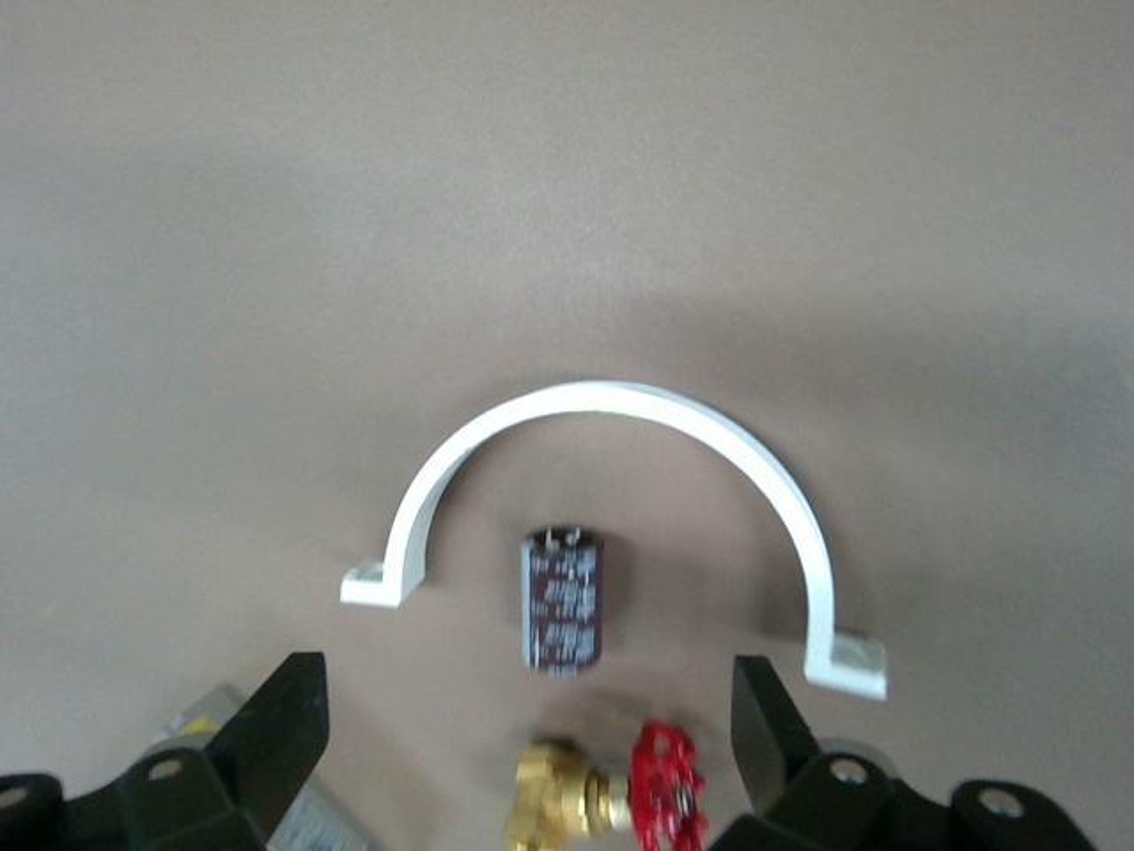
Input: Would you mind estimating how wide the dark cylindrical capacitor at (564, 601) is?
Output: 2.7 cm
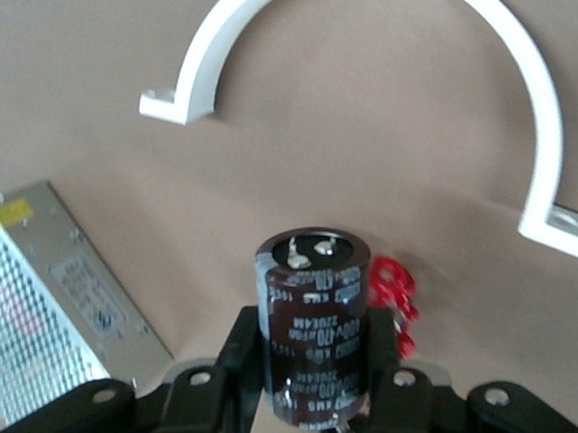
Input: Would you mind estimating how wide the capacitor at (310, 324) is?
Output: 2.7 cm
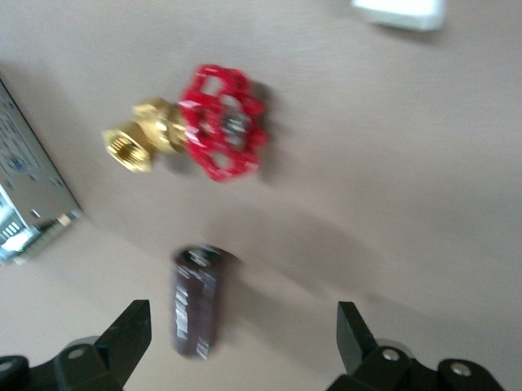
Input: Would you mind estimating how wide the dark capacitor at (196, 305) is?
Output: 2.6 cm
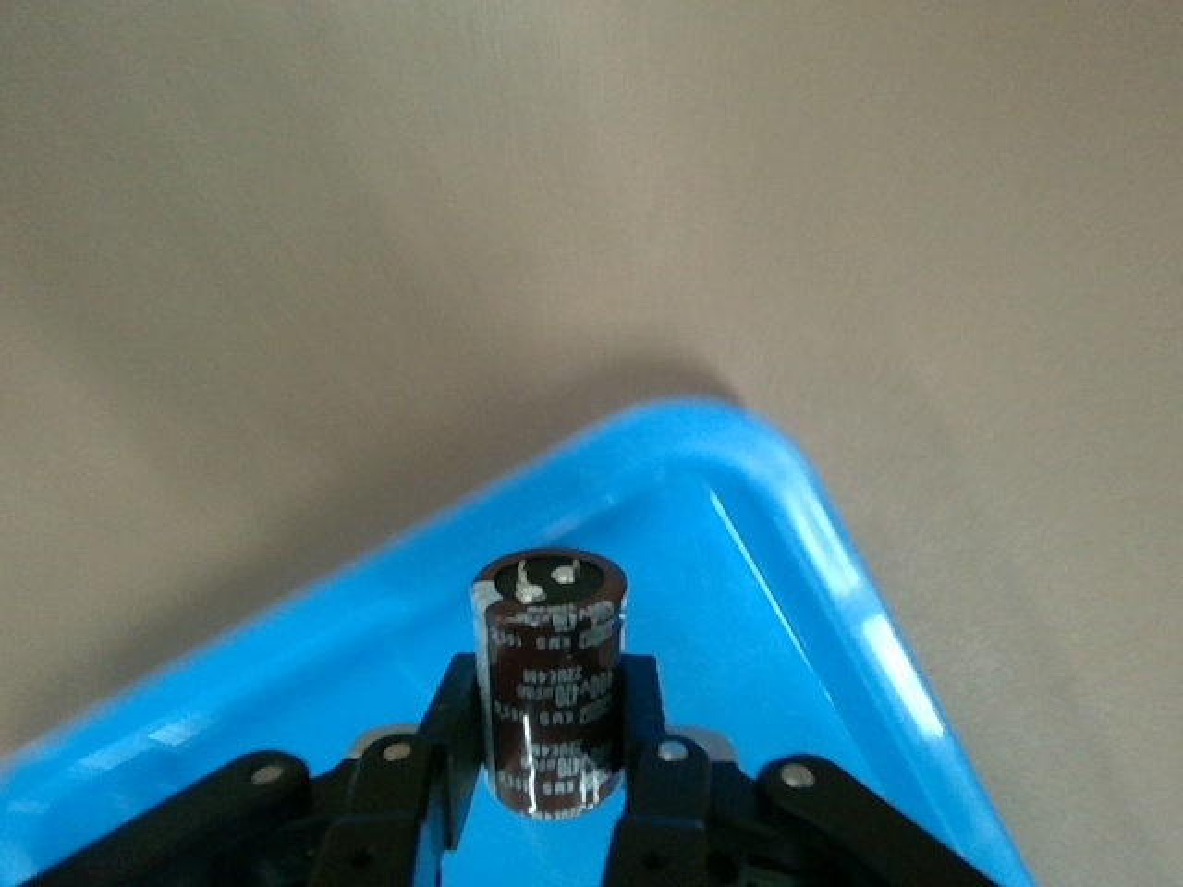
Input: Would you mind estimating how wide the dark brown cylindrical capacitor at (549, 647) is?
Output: 2.7 cm
